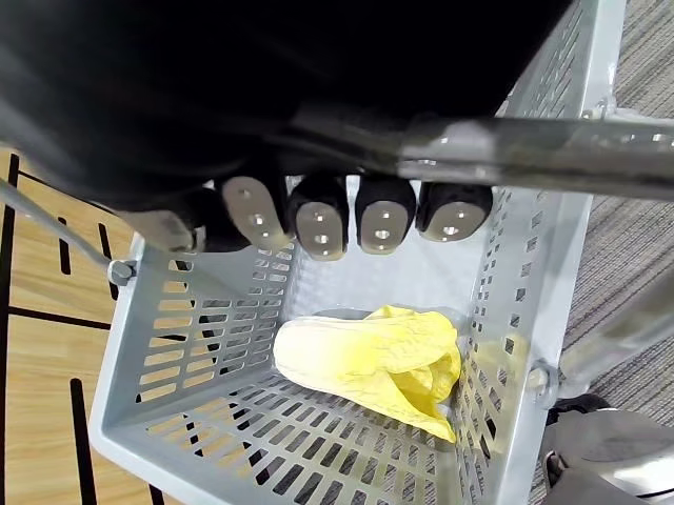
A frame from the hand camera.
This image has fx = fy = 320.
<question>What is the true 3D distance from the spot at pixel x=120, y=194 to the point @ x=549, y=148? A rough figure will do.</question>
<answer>About 0.08 meters</answer>
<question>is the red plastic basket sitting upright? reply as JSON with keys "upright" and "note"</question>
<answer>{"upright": true, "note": "The basket is grey, not red."}</answer>
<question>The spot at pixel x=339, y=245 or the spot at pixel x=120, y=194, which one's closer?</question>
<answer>The spot at pixel x=120, y=194</answer>
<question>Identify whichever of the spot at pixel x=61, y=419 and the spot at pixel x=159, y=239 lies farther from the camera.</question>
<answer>The spot at pixel x=61, y=419</answer>
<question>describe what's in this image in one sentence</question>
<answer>A black robotic hand with grey fingertips is above a grey slotted plastic basket holding a pale yellow cabbage, with light wood and grey striped carpet around it.</answer>
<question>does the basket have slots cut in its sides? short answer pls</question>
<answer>Yes, it has slots.</answer>
